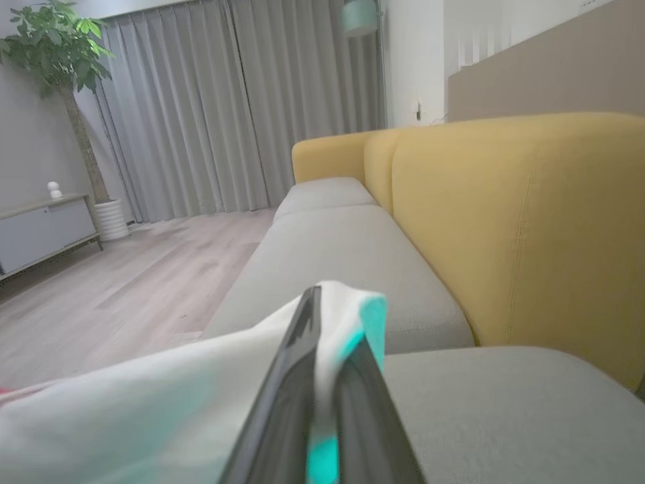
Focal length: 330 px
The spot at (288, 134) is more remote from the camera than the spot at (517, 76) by 260 centimeters.
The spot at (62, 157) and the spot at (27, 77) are 64 centimeters apart.
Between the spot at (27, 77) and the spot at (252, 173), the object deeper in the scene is the spot at (252, 173).
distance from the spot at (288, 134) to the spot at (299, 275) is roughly 309 centimeters
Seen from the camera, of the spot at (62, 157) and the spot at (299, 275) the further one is the spot at (62, 157).
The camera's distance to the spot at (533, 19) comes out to 136 centimeters.
